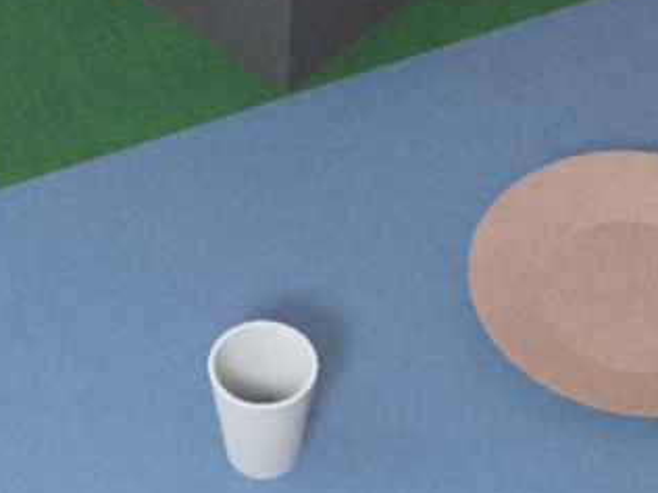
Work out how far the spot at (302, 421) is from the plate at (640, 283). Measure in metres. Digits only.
0.28
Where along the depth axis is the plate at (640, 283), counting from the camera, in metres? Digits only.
1.50
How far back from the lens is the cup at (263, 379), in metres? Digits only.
1.39
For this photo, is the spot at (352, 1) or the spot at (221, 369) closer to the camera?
spot at (221, 369)
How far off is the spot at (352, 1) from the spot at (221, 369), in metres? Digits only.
0.37
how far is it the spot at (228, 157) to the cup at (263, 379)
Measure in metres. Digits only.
0.24
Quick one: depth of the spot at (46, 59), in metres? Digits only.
1.63
